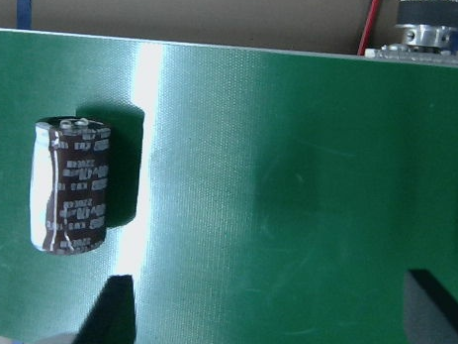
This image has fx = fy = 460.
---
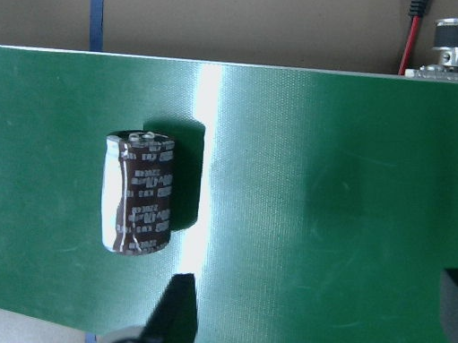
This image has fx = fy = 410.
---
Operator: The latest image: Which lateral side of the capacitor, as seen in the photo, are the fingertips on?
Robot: Right
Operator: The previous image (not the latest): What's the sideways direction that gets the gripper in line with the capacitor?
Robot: Left
